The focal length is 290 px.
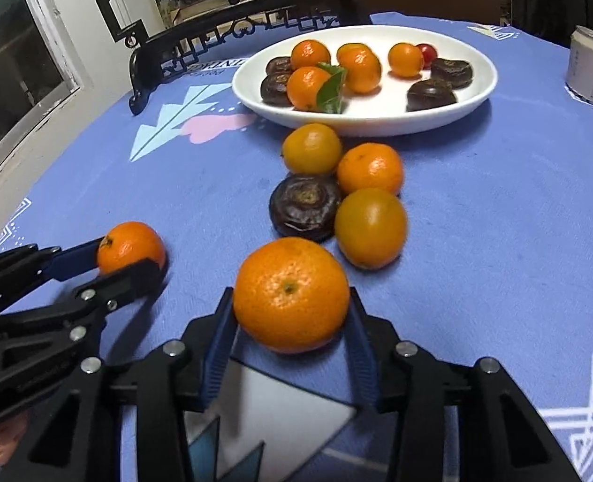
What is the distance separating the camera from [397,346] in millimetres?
78

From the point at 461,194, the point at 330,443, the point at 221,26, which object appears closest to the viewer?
the point at 330,443

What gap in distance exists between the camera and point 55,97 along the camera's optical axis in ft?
2.748

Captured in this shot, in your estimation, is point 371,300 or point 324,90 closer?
point 371,300

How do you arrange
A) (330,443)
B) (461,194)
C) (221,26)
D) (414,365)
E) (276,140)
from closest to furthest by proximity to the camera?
(414,365) < (330,443) < (461,194) < (276,140) < (221,26)

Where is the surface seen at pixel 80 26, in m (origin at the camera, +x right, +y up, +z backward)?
(-0.938, 0.909, -0.704)

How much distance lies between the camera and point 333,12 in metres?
0.347

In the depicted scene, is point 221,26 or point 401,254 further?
point 221,26

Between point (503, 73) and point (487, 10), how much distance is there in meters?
0.811

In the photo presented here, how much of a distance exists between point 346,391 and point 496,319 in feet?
0.255

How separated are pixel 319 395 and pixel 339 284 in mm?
53

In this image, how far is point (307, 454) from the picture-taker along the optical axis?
0.097m

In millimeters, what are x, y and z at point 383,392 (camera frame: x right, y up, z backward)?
(23, -40, -65)

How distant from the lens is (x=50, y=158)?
0.859m

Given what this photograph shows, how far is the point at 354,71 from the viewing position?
0.208 metres

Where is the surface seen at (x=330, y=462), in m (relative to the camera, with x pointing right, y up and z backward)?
(0.015, -0.092, -0.093)

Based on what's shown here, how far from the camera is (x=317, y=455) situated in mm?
96

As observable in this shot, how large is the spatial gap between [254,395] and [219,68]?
43.3 centimetres

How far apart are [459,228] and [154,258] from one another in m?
0.173

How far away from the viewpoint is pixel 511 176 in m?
0.153

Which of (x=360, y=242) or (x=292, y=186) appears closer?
(x=360, y=242)

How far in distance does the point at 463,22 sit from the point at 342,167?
1.643 feet

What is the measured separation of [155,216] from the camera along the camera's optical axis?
0.661 ft
